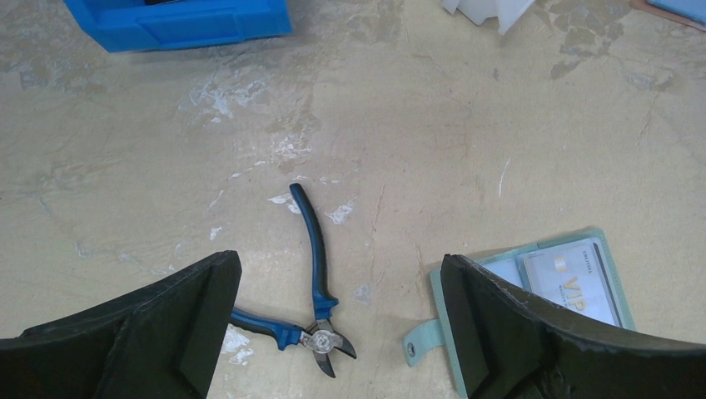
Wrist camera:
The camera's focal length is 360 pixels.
Query: How far is the pale credit card at [570, 278] from my fingertips? [cm]
Result: 23.4 centimeters
